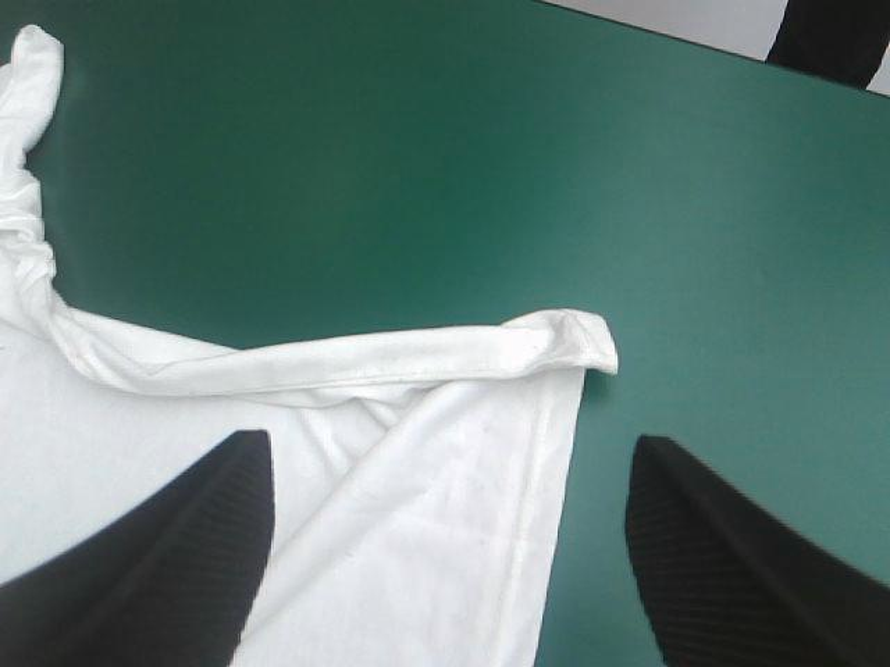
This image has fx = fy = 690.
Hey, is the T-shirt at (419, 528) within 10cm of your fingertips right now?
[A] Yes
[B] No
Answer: B
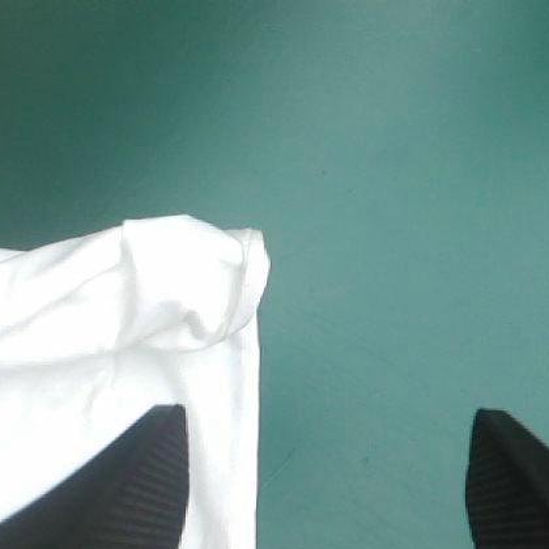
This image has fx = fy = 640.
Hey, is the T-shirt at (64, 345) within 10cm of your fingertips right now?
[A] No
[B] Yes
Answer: A
